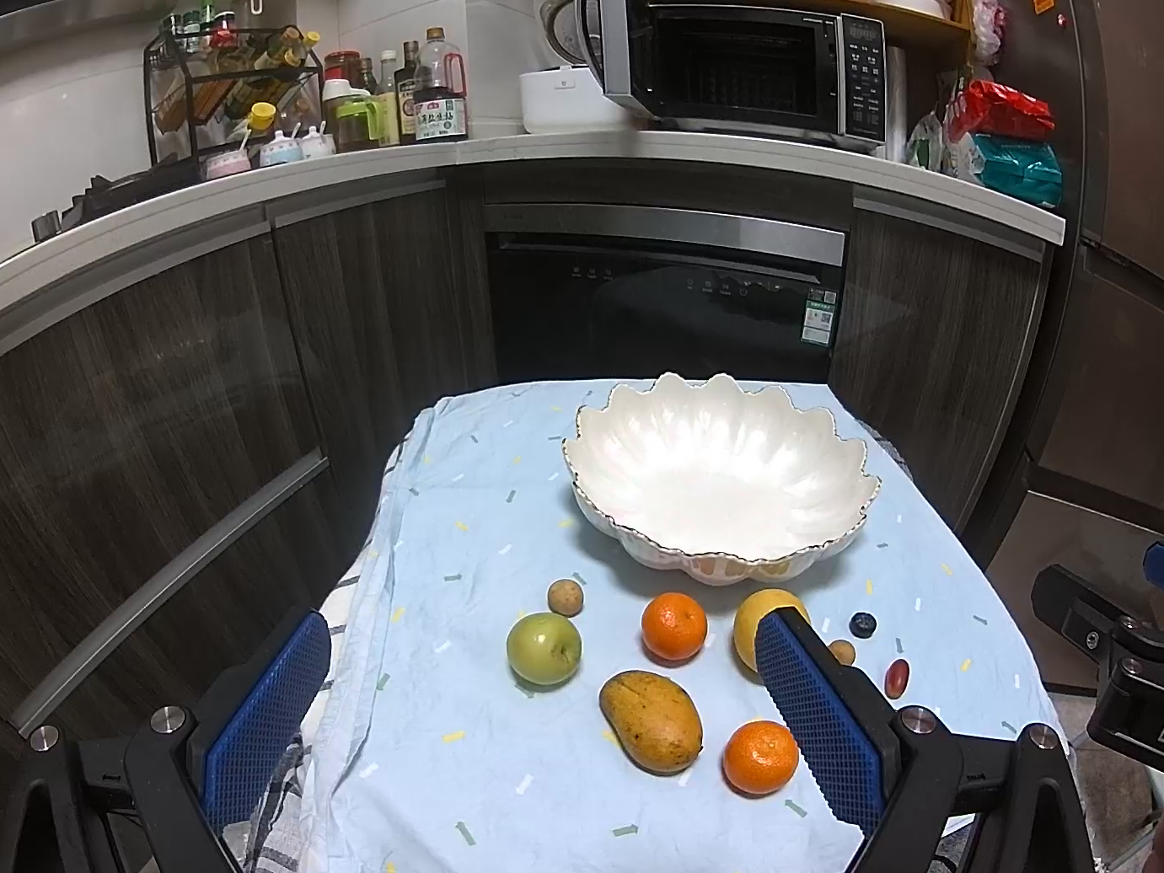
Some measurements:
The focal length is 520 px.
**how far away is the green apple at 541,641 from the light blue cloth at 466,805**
11.3 centimetres

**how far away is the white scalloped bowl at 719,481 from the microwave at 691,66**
76.5 centimetres

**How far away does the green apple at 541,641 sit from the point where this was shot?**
30.7 centimetres

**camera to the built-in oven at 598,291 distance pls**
80.3 centimetres

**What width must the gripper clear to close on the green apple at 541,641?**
4.7 centimetres

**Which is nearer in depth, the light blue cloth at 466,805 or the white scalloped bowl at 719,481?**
the light blue cloth

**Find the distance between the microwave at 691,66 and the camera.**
70.0 centimetres

